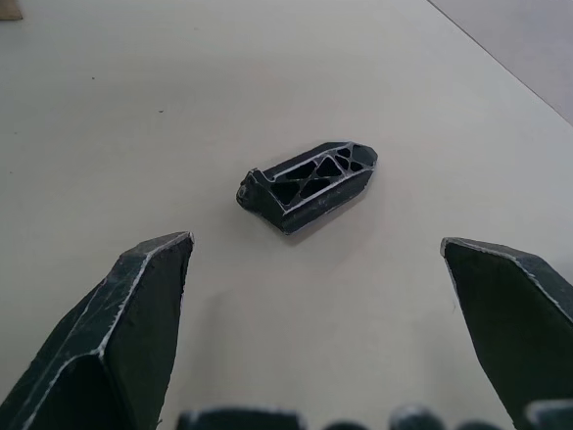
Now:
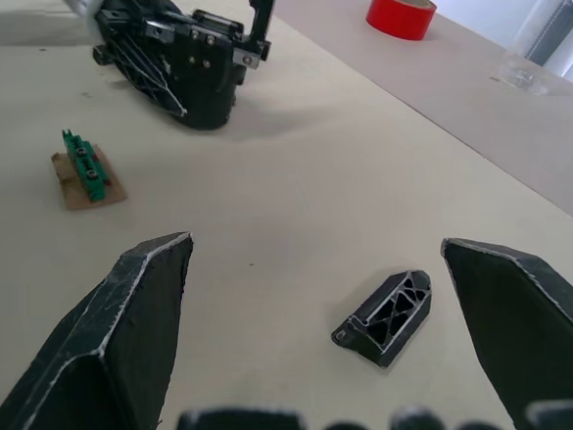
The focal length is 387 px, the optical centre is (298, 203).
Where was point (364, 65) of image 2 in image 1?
out of view
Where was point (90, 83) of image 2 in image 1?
out of view
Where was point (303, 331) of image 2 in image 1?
[199, 184]
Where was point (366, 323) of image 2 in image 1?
[272, 180]
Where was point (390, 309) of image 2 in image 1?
[309, 171]
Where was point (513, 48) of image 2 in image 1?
out of view
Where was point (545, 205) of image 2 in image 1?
[545, 110]
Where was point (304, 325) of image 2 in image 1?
[202, 178]
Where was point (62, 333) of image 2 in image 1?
on the gripper
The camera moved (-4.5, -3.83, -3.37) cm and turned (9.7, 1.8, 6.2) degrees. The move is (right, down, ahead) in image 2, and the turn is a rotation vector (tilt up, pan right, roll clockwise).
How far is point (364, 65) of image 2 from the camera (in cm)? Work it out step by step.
In image 1: out of view, so can't triangulate
Depth ≈ 44.2 cm
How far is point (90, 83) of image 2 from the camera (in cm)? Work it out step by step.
In image 1: out of view, so can't triangulate
Depth ≈ 28.5 cm
